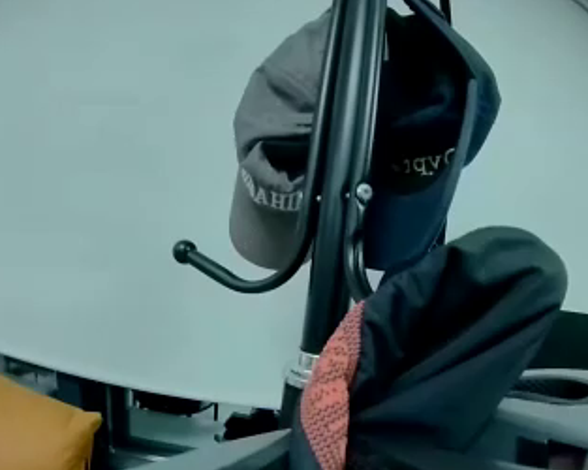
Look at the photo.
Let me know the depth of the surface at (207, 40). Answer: Its depth is about 64 cm.
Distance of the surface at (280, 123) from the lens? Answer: The camera is 24 cm from the surface at (280, 123).
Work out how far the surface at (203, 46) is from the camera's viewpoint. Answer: Around 64 cm.
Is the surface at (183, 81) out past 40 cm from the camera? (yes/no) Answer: Yes
